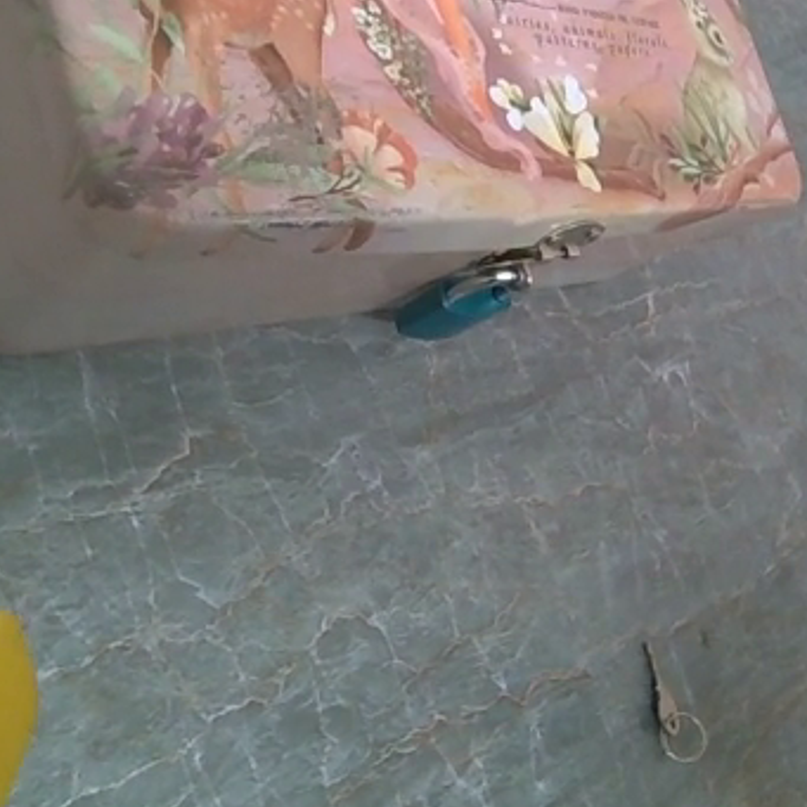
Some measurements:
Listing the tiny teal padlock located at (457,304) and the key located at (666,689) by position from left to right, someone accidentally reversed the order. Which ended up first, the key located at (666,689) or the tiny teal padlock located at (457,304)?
the key

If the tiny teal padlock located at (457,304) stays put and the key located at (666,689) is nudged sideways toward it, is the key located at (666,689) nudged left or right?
left

